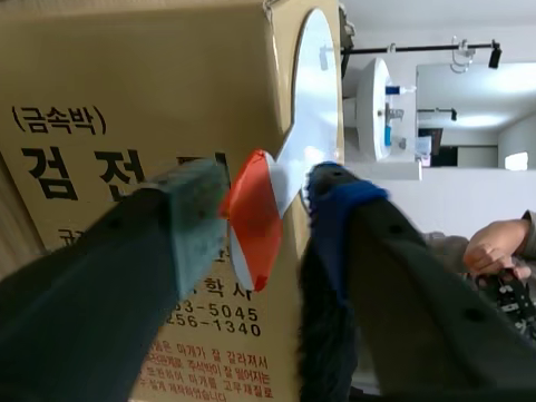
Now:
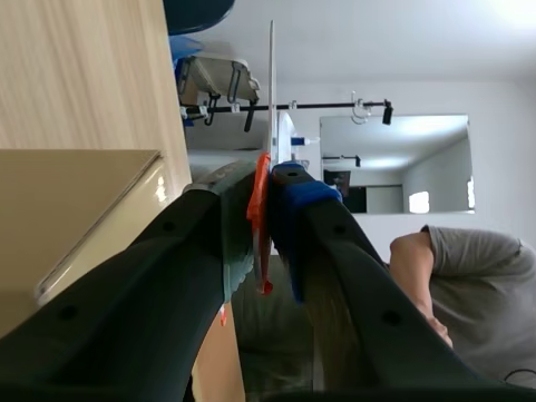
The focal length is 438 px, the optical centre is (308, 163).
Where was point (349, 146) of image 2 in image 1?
[443, 100]
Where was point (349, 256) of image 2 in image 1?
on the gripper
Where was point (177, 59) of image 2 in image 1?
hidden
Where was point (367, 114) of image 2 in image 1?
[468, 61]
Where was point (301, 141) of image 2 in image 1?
[396, 91]
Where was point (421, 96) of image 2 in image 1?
[531, 44]
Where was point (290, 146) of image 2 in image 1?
[384, 95]
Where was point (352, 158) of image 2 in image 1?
[448, 111]
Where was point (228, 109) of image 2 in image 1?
hidden
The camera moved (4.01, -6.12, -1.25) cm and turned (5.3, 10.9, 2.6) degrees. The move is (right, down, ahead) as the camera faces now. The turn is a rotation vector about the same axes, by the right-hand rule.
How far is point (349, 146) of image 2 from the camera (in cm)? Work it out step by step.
Match in image 1: (443, 100)
Lens distortion: small
Without the rotation = (443, 100) rotated by (-5.3, -10.9, -2.6) degrees = (353, 139)
Parallax in y = 139 - 146 = -7 px, too small to triangulate
Depth ≈ 275.2 cm
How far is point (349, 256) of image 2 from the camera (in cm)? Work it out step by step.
Match in image 1: it moves with the camera, so can't triangulate
Depth ≈ 7.9 cm
